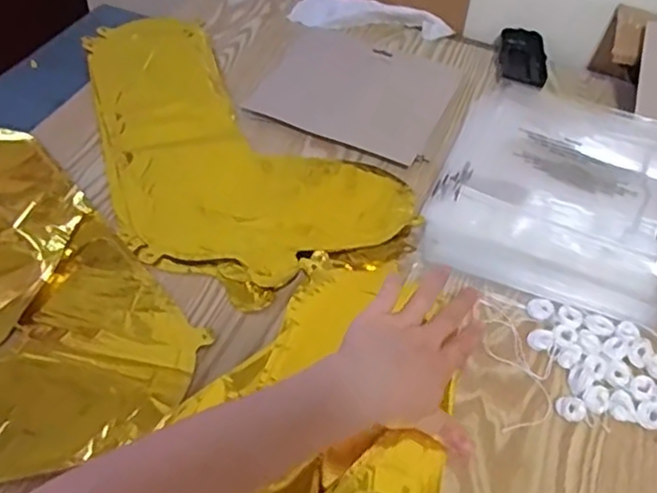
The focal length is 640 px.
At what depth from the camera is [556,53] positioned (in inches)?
30.61

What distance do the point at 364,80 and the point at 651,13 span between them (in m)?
0.34

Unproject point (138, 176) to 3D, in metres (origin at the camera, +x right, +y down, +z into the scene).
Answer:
(-0.180, -0.067, 0.620)

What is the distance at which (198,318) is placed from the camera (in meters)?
0.52

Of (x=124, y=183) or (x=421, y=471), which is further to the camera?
(x=124, y=183)

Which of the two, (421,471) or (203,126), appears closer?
(421,471)

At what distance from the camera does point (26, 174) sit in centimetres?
61.1

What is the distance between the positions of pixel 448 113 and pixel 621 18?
0.24 m

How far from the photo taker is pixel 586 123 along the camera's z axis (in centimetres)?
67.3

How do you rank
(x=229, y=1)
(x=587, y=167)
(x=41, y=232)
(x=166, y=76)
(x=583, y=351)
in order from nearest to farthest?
1. (x=583, y=351)
2. (x=41, y=232)
3. (x=587, y=167)
4. (x=166, y=76)
5. (x=229, y=1)

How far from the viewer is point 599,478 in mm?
445

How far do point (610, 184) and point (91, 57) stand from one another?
0.58 meters

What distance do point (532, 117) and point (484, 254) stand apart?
0.653ft

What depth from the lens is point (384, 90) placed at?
71.1 centimetres

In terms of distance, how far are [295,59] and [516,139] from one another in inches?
10.96

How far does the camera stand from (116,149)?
648mm

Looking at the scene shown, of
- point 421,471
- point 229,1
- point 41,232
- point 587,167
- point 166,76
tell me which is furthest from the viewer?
point 229,1

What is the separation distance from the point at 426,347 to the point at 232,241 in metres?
0.21

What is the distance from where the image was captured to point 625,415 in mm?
471

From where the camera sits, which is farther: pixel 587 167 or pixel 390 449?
pixel 587 167

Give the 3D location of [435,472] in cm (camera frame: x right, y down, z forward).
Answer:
(7.3, 15.2, 44.4)

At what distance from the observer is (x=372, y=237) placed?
1.875ft

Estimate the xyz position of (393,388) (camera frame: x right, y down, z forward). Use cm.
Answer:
(4.1, 8.8, 40.6)
